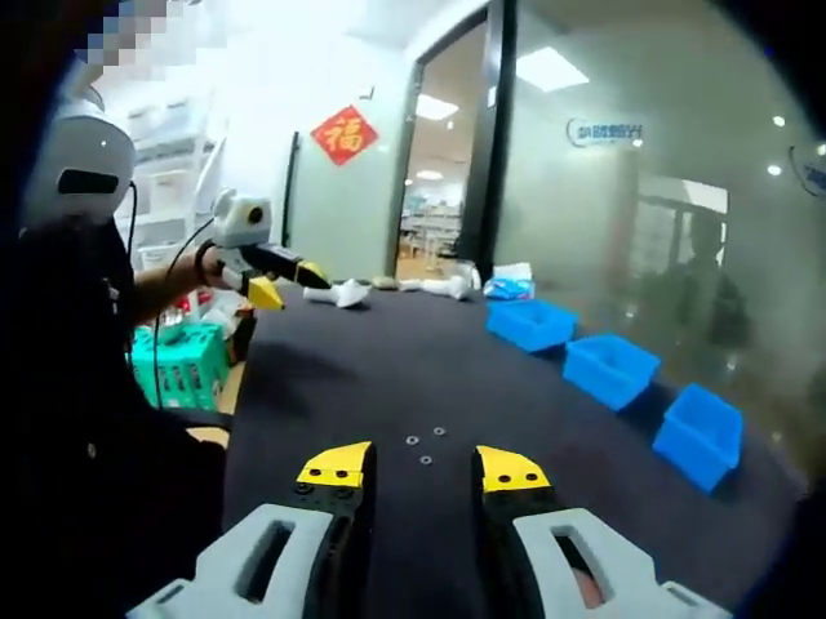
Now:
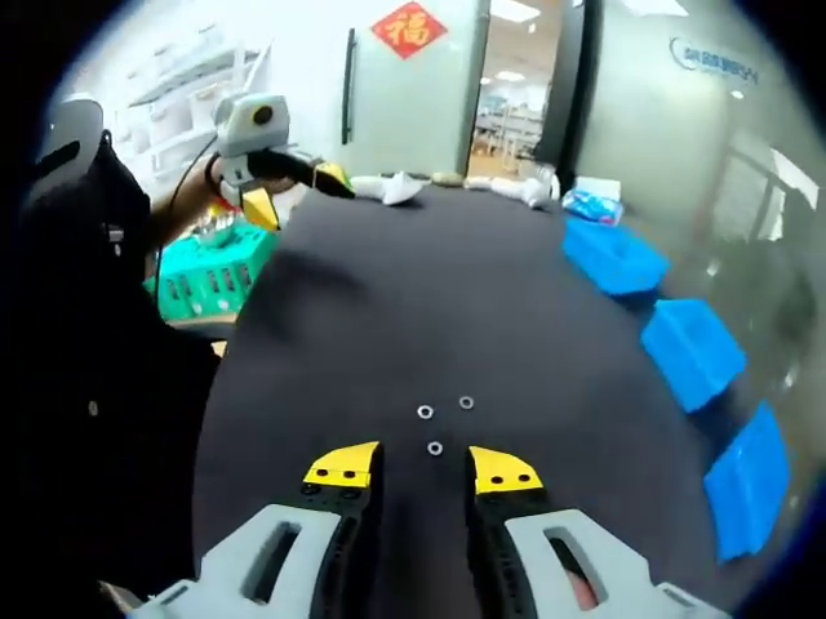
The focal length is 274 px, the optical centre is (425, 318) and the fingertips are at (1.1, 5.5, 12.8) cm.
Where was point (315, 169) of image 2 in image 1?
[297, 265]
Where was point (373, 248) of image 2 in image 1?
[340, 340]
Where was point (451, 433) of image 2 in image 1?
[434, 453]
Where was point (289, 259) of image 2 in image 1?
[277, 348]
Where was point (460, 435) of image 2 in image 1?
[441, 452]
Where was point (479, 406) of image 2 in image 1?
[451, 433]
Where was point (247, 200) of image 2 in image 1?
[254, 284]
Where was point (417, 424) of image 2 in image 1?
[407, 449]
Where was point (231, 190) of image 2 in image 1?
[234, 275]
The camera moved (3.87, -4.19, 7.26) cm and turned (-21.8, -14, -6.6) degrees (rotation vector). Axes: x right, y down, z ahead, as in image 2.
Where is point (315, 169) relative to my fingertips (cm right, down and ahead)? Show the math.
In image 1: (297, 265)
Lens distortion: too large to triangulate
Depth by eye ≈ 22.2 cm
Right of the camera ≈ -10.7 cm
Down from the camera ≈ -14.5 cm
From the fingertips = (right, down, depth) - fingertips = (-10.7, -14.5, 22.2) - (1.1, 5.5, 12.8) = (-11.8, -20.0, 9.4) cm
Between the fingers? no
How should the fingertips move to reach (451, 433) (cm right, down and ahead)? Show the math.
In image 1: (434, 453)
Lens distortion: small
With the camera's turn undone = (434, 453) rotated by (21.8, 14, 6.6) degrees = (490, 345)
Disparity in y = 345 - 433 = -88 px
Pixels from centre = 345 - 318 = 27 px
Depth = (focal length * move down - pixels from centre * move ahead) / disparity = (274 * (-4.19) - 27 * 7.26) / (-88) = (-1148.06 - 196.02) / (-88) = -1344.08 / (-88) = 15.3 cm
Right of the camera ≈ 1.5 cm
Down from the camera ≈ 6.9 cm
From the fingertips = (right, down, depth) - fingertips = (1.5, 6.9, 15.3) - (1.1, 5.5, 12.8) = (0.4, 1.4, 2.5) cm
Between the fingers? no
